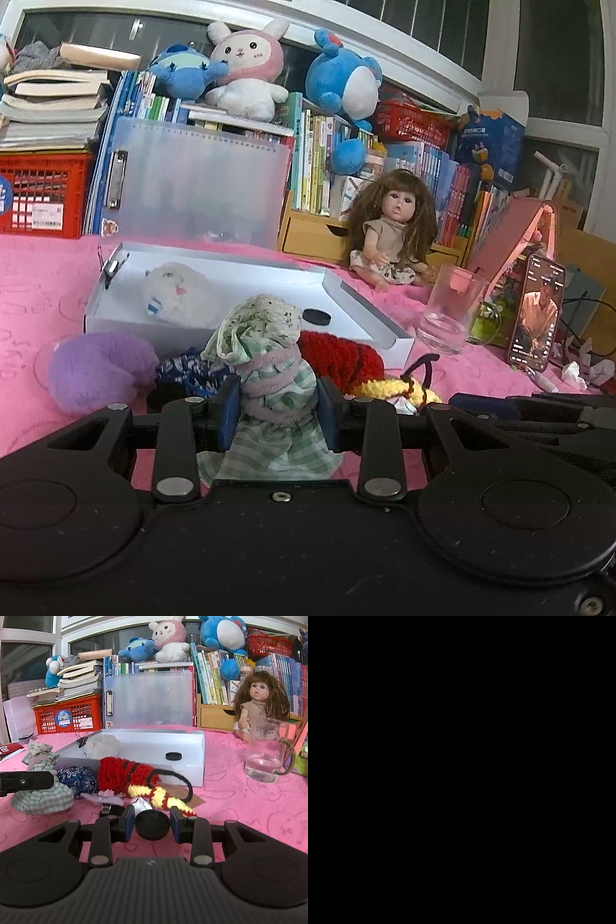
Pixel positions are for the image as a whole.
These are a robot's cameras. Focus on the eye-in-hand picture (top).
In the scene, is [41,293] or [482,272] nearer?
[41,293]

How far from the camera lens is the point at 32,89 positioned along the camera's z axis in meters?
0.349

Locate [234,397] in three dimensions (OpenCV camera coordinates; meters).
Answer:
(-0.025, 0.031, 0.116)

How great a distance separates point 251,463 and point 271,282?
15.36 inches

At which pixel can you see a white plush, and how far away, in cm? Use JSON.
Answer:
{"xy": [178, 293], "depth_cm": 30.6}

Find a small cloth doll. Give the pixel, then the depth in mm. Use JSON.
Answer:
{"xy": [271, 378], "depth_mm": 131}

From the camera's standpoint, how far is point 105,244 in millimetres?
498

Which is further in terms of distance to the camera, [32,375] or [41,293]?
[41,293]

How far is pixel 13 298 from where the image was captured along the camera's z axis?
266 millimetres

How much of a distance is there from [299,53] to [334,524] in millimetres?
946

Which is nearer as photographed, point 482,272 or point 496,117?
point 482,272

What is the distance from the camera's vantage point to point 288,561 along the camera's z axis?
0.043 m

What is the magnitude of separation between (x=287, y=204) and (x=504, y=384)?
49.6 centimetres

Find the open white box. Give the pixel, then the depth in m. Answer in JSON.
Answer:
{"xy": [358, 304], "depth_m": 0.446}

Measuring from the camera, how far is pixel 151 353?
0.213m

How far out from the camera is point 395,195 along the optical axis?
0.652 metres

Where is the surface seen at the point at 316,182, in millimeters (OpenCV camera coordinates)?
(21, -272, 730)

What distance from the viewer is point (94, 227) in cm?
52.0

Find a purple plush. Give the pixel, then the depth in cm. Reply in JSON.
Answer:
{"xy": [92, 372], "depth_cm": 17.5}

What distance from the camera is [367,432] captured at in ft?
0.273

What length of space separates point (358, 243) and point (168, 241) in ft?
1.186
